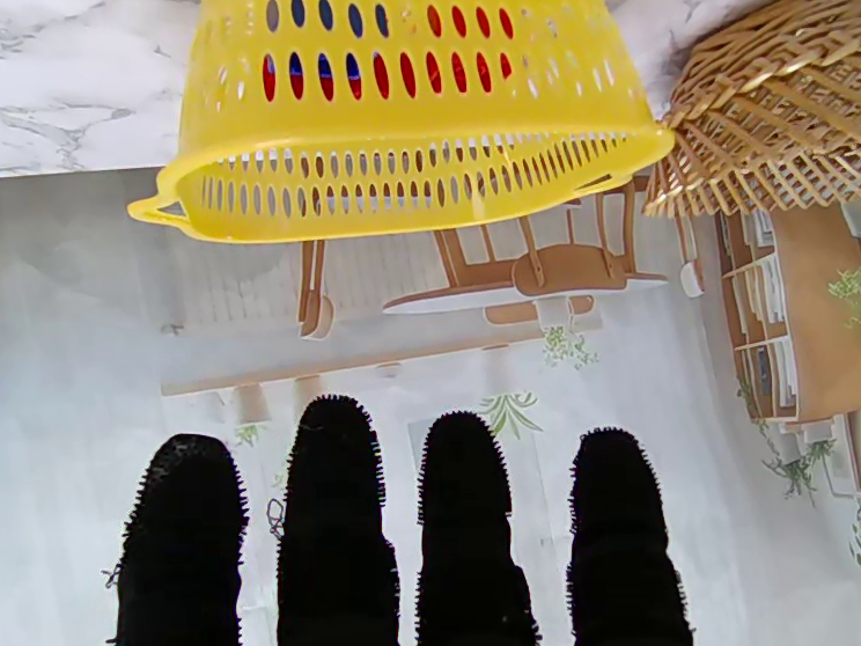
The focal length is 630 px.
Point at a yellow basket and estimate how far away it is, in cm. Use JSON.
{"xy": [418, 101], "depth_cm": 16.0}
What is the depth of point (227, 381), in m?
0.625
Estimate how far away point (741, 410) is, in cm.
93.6
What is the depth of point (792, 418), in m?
0.997
